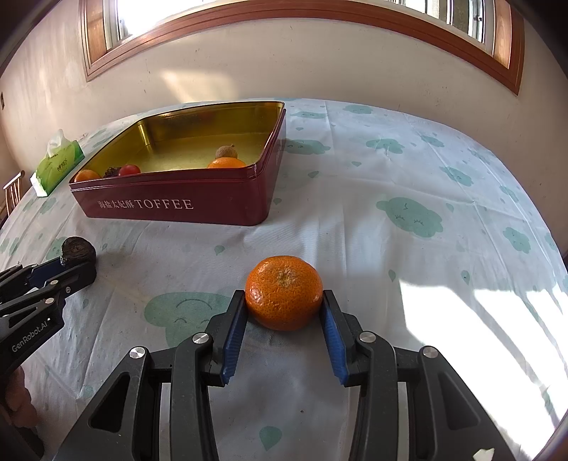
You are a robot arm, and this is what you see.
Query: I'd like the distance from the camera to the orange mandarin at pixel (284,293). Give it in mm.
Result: 100mm.
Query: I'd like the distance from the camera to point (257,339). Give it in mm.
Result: 113mm.
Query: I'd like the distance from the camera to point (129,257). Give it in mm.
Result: 148mm.
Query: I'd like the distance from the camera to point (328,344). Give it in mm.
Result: 91mm.
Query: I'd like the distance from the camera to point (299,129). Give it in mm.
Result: 288mm.
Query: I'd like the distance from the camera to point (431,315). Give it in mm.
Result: 116mm.
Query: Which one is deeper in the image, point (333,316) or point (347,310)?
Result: Point (347,310).
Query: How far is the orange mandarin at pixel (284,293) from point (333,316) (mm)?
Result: 25mm.
